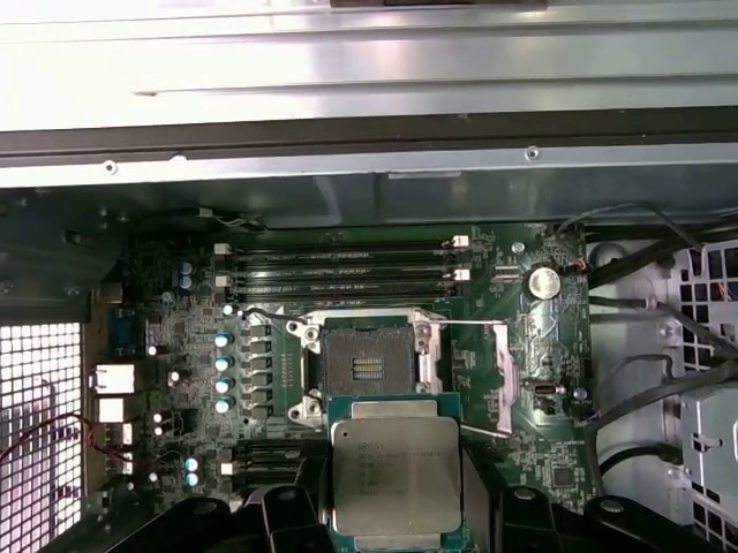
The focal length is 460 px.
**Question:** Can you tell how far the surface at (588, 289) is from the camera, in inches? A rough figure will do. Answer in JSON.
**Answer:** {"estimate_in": 12}

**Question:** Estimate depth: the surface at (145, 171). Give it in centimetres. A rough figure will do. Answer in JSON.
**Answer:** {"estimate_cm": 15}

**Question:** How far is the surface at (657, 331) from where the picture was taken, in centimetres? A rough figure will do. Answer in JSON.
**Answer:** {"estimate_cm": 30}

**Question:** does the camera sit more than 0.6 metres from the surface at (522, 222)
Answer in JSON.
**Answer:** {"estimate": false}

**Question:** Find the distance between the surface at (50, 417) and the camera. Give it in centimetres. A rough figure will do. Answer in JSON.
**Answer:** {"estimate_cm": 23}

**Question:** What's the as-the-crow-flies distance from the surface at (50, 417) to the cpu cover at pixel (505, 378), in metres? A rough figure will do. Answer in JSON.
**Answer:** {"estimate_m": 0.24}

